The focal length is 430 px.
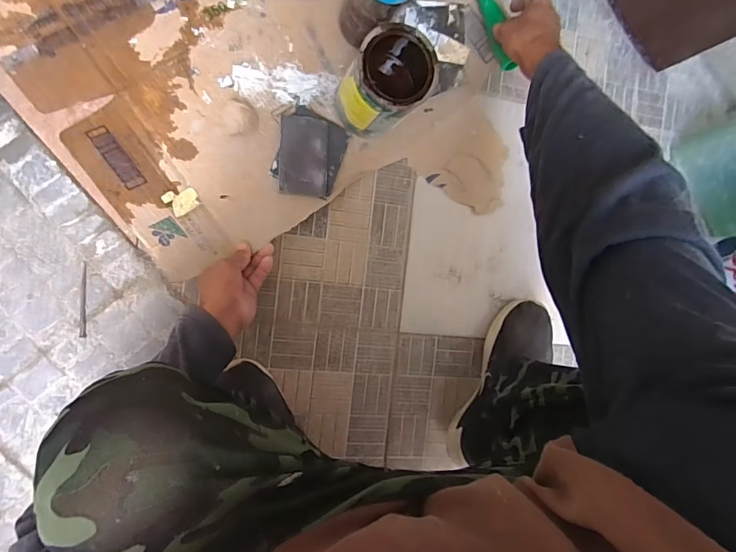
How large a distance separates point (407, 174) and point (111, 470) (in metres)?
0.586

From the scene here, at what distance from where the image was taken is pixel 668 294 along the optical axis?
0.945 feet

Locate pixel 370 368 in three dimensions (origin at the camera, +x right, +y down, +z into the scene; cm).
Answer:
(0.2, 14.9, 69.8)

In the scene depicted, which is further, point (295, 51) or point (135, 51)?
point (295, 51)

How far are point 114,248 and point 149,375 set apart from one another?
0.388 m

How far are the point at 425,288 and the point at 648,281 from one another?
0.432 m

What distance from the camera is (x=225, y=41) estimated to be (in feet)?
1.983

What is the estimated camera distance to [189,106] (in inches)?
23.04

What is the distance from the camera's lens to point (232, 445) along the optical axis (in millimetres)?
268

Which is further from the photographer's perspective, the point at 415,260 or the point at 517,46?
the point at 415,260

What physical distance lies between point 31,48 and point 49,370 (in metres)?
0.429

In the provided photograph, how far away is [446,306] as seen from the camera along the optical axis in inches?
28.87

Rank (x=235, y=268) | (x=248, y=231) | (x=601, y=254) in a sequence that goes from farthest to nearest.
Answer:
(x=248, y=231), (x=235, y=268), (x=601, y=254)

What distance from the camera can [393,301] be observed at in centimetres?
70.6

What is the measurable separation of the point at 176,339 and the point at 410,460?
46.2 centimetres

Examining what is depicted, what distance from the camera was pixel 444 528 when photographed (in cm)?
26.1

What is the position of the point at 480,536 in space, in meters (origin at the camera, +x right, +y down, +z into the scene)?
(0.060, 0.142, 0.241)

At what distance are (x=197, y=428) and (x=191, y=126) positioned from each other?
1.553ft

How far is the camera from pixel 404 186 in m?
0.700

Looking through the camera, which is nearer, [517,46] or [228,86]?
[517,46]

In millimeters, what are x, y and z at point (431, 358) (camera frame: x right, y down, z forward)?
(103, 137, 731)

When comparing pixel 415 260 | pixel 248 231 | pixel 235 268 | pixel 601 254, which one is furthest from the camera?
pixel 415 260

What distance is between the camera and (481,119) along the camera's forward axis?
0.702 m
